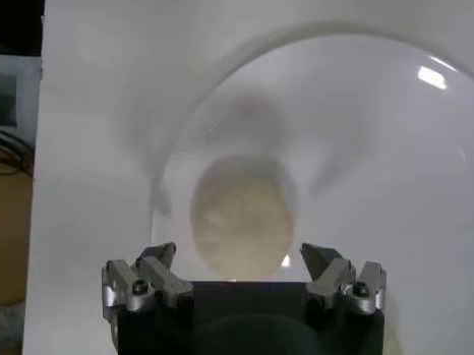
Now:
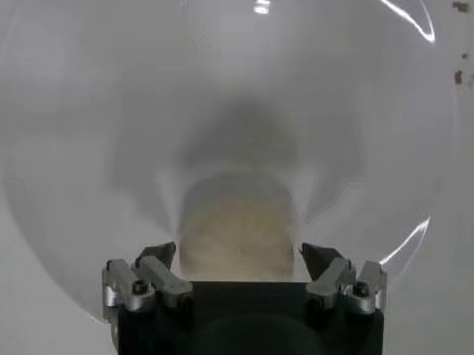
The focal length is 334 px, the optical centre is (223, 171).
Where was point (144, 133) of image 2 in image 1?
[266, 236]
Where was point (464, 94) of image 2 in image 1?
out of view
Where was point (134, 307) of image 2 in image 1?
on the gripper
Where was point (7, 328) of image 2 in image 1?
out of view
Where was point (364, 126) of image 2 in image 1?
[457, 233]
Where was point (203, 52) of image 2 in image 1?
[319, 167]
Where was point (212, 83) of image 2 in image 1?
[324, 194]
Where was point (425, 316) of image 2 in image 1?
out of view
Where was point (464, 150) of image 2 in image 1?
out of view
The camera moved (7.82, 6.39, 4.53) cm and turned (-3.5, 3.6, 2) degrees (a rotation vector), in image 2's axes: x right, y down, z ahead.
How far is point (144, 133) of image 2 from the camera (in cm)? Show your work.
Same point in image 1: (266, 236)
Lens distortion: small
With the camera's turn undone = (266, 236) rotated by (3.5, -3.6, -2) degrees = (246, 214)
Disparity in x = 246 - 144 = 102 px
Pixels from centre = 246 - 223 = 23 px
Depth = (focal length · move right - pixels from centre · move ahead) / disparity = (334 · 7.82 - 23 · 4.53) / 102 = (2611.88 - 104.19) / 102 = 2507.69 / 102 = 24.6 cm
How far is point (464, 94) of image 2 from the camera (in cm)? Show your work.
Same point in image 1: out of view, so can't triangulate
Depth by eye ≈ 26.8 cm
